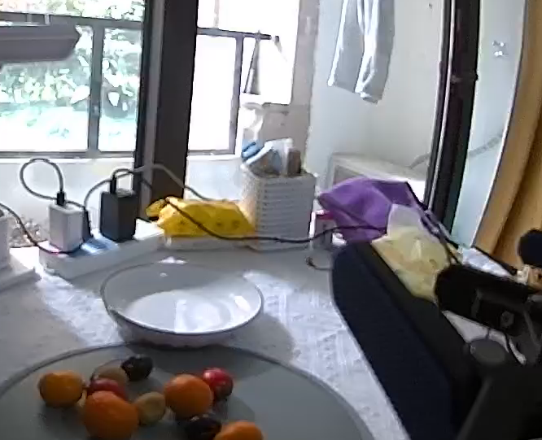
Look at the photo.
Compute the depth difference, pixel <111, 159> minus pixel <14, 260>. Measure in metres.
~0.258 m
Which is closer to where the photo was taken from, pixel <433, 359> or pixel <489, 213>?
Pixel <433, 359>
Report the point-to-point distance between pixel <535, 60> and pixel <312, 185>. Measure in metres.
~0.807 m
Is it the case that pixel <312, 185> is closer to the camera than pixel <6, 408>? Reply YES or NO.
NO
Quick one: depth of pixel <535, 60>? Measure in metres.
~1.131 m
